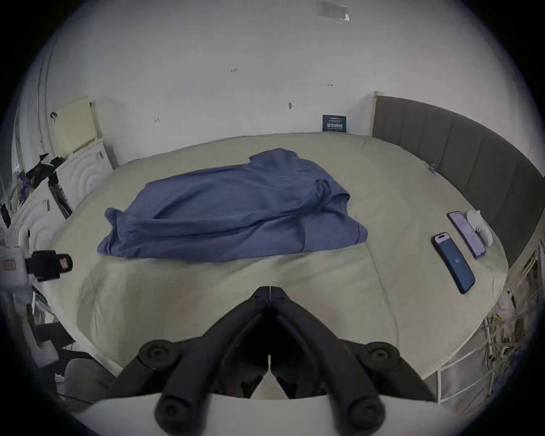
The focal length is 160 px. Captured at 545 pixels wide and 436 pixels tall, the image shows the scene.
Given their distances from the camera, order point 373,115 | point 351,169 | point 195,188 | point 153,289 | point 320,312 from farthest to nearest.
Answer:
point 373,115 > point 351,169 > point 195,188 > point 153,289 > point 320,312

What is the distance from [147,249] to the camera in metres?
0.26

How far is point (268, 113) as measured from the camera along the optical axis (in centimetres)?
91.0

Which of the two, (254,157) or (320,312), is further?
(254,157)

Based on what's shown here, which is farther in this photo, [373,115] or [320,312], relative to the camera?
[373,115]

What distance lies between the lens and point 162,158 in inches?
32.96

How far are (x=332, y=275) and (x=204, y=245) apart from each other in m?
0.21

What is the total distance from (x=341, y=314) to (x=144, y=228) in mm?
398

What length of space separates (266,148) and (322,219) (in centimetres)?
52.7

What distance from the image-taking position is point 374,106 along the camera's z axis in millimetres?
783

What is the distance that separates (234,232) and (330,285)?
7.09 inches

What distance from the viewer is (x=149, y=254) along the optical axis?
0.832 feet

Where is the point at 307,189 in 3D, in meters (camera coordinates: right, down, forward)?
(0.083, -0.069, 0.376)

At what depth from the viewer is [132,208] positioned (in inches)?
15.16

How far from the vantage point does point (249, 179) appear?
0.42 m

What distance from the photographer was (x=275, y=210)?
297 mm

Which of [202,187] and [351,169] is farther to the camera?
[351,169]

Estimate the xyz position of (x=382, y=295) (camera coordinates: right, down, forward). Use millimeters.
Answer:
(161, 114, 183)

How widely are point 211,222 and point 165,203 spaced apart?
0.20 meters

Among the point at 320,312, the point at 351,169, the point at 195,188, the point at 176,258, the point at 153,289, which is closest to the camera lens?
the point at 320,312

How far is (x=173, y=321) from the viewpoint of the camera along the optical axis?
17.4 centimetres

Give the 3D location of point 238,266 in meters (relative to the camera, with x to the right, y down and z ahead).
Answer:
(-0.054, 0.076, 0.243)

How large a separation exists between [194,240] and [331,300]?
0.25 metres
